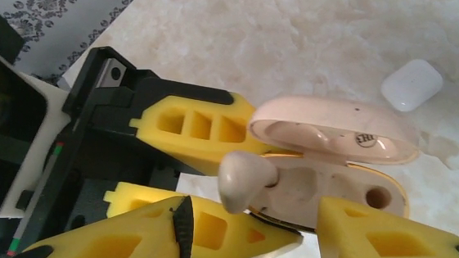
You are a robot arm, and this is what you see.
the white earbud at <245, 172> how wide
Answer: 0.7 inches
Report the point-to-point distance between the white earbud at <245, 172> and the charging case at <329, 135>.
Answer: 1.1 inches
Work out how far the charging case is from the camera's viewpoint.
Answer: 4.0 inches
